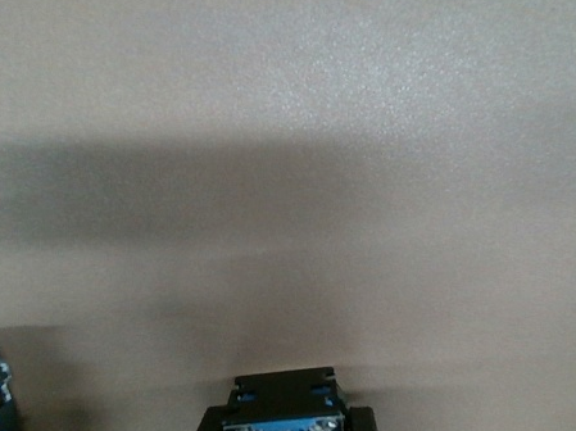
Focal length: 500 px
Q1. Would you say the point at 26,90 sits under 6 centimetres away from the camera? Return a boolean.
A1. False

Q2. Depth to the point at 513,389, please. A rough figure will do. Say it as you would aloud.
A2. Sixteen centimetres.

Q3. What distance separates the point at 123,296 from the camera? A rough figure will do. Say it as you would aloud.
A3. Fifteen centimetres.

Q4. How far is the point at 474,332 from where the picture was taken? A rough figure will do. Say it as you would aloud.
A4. Fifteen centimetres.

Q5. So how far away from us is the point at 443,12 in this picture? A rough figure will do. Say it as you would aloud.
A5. Fourteen centimetres.

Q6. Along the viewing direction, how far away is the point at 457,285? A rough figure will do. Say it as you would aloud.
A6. Fifteen centimetres.

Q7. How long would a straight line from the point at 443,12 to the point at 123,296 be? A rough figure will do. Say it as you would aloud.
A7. Twelve centimetres.

